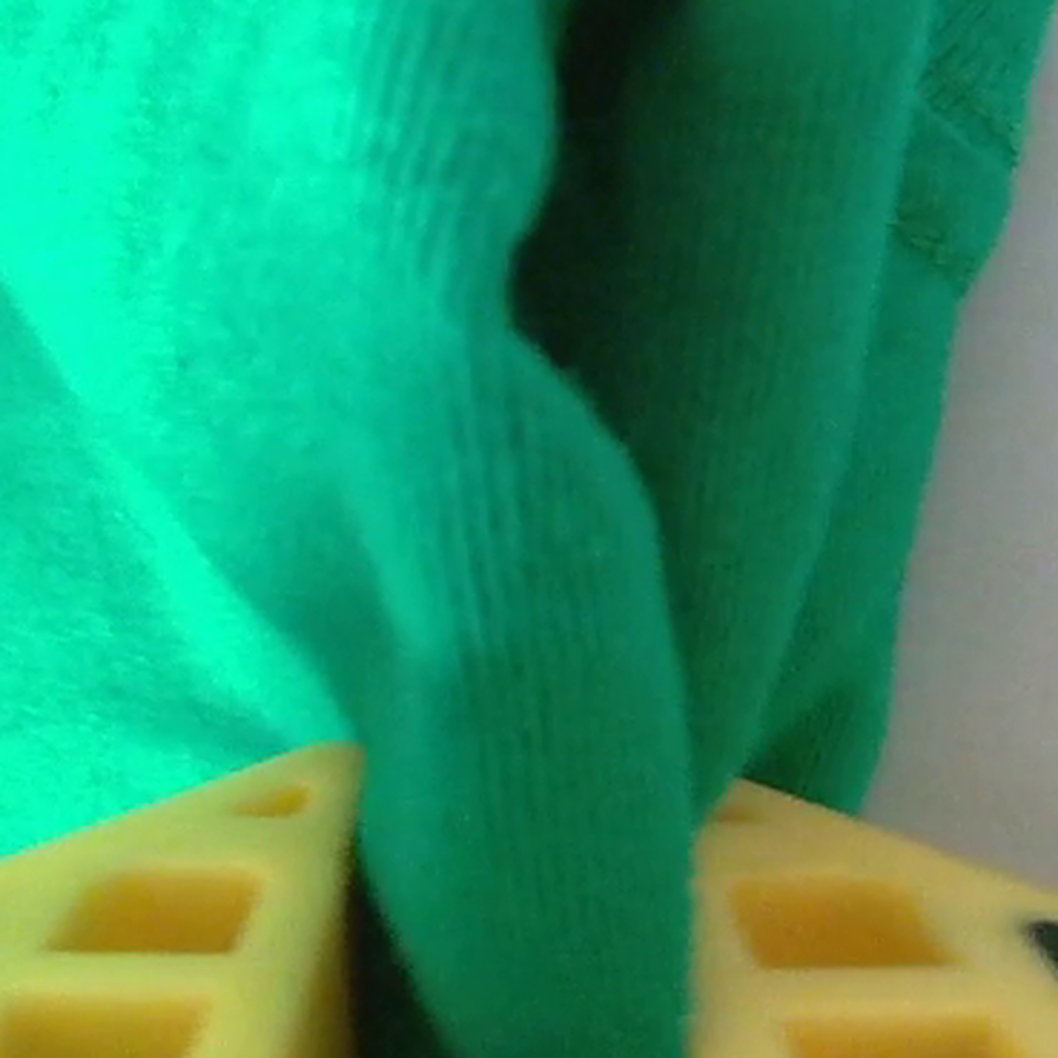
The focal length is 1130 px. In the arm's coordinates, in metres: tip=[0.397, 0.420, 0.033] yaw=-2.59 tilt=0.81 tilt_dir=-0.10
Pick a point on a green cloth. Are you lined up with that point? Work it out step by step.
Green cloth: at (356, 268)
Where the gripper would land if lowered straight down: (606, 748)
Offset right in the picture ≈ 0.013 m, after correcting for the viewing angle (in raw pixels, the point is left of the landing spot)
Offset up in the picture ≈ 0.041 m
Picture right, in the arm's axes = (cos(yaw), sin(yaw)) = (cos(-2.59), sin(-2.59)) = (-0.852, -0.524)
Picture up, in the arm's axes = (-sin(yaw), cos(yaw)) = (0.524, -0.852)
Move = offset right × picture right + offset up × picture up = 0.013 × (-0.852, -0.524) + 0.041 × (0.524, -0.852) = (0.010, -0.042) m
Target = tip + move = (0.397, 0.420) + (0.010, -0.042) = (0.407, 0.378) m
Length of the move = √(0.010² + (-0.042)²) = 0.043 m
Lined up (within 0.02 m)? 0.043 ≥ 0.02, so no
